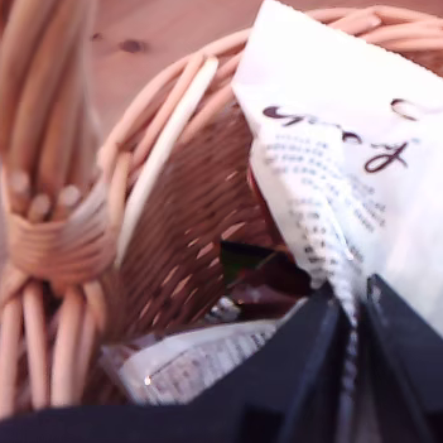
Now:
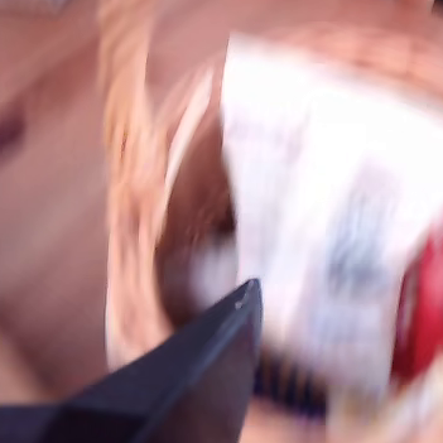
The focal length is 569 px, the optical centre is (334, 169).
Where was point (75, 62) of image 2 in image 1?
hidden
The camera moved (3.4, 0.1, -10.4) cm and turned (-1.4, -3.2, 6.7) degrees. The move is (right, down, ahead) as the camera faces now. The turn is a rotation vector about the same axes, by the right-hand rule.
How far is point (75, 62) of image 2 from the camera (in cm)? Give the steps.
Match in image 1: hidden, so can't triangulate
Depth: about 43.1 cm
